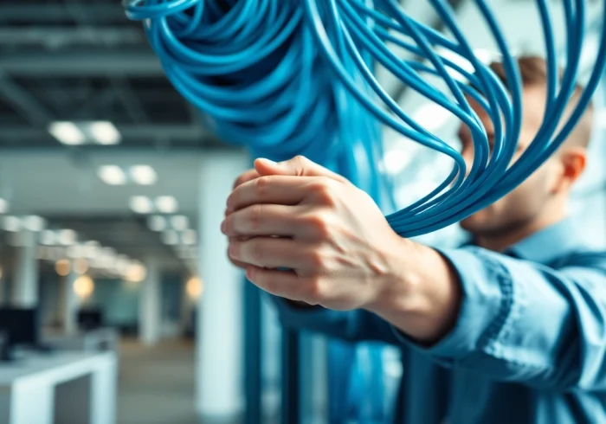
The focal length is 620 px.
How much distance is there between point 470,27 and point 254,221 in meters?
2.59

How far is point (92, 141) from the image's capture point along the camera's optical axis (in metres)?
6.27

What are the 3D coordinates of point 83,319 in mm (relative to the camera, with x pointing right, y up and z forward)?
(-3417, -1678, 9664)

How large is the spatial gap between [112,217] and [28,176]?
416cm

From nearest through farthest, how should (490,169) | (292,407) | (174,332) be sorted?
1. (490,169)
2. (292,407)
3. (174,332)

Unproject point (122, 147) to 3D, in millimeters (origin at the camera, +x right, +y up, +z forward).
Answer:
(-1942, 694, 6676)

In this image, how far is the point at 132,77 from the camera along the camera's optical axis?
585 centimetres

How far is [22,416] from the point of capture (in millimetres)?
1757

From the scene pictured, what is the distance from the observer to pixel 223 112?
1.99ft

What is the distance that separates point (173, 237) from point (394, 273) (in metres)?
15.6

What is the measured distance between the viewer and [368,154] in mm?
991

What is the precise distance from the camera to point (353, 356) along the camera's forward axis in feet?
5.32

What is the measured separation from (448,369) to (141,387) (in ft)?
26.4

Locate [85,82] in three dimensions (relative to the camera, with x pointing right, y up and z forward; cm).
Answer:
(-208, 124, 594)

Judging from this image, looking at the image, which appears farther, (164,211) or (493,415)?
(164,211)

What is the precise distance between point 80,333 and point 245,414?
6.73m

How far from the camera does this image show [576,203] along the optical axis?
367 cm

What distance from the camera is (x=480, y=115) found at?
68 cm

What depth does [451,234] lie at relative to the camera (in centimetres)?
359

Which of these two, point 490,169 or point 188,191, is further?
point 188,191

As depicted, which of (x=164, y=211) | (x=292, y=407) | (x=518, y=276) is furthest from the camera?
(x=164, y=211)

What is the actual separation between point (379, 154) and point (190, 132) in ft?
18.2

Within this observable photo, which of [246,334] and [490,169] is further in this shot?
[246,334]
